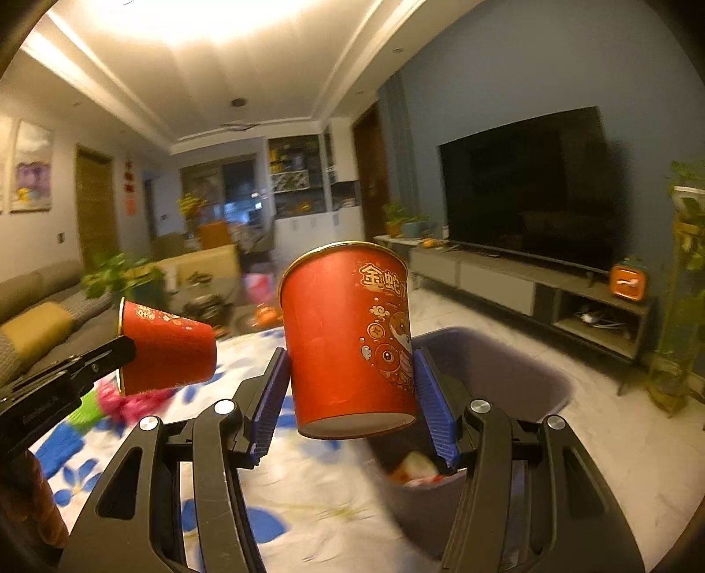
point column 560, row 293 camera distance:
3.2 ft
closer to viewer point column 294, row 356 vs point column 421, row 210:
point column 294, row 356
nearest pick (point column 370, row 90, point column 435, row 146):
point column 435, row 146
